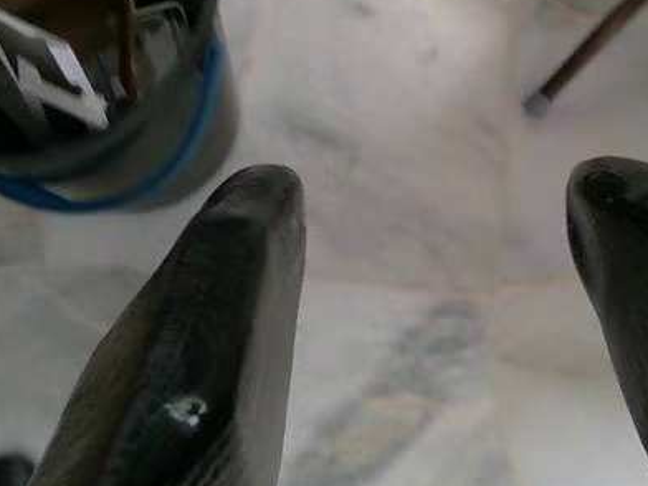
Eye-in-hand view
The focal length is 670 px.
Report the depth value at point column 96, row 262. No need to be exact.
75 cm
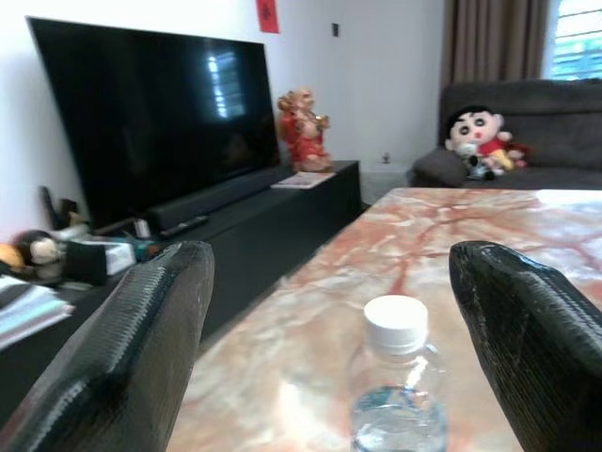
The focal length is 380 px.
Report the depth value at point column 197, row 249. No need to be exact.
9 cm
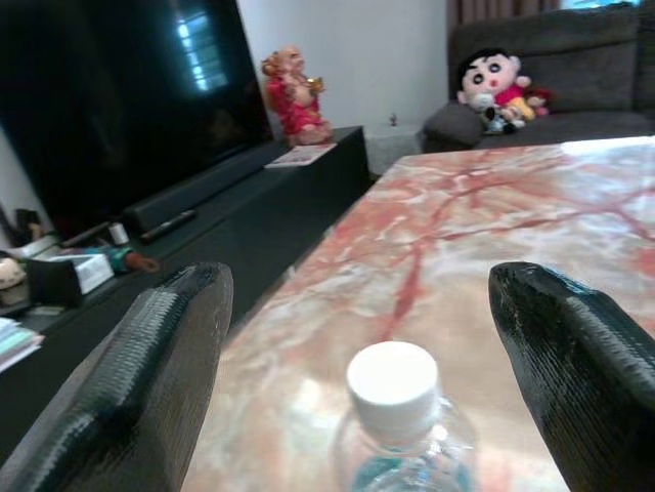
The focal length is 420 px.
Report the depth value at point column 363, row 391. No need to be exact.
13 cm
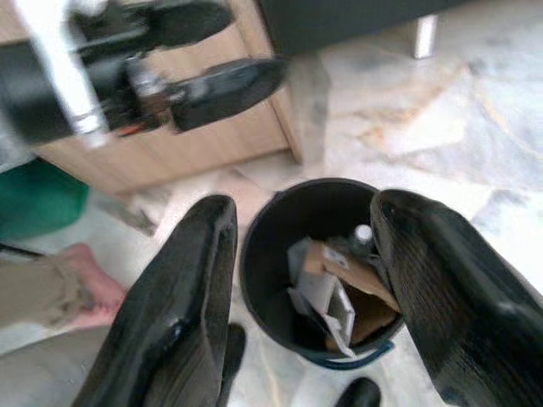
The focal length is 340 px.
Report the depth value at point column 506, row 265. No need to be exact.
6 cm
